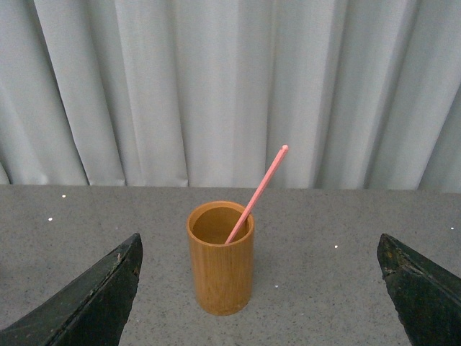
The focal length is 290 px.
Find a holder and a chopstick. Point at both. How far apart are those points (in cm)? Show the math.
Holder: pixel (220, 259), depth ≈ 32.5 cm
Chopstick: pixel (257, 192), depth ≈ 34.2 cm
Gap across the image ≈ 8.6 cm
Depth gap = 34.2 - 32.5 = 1.7 cm
Total distance = √(gap across the image² + depth gap²) = √(8.6² + 1.7²) = 8.8 cm
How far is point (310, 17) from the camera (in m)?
0.484
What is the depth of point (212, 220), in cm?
37.6
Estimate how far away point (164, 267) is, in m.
0.448
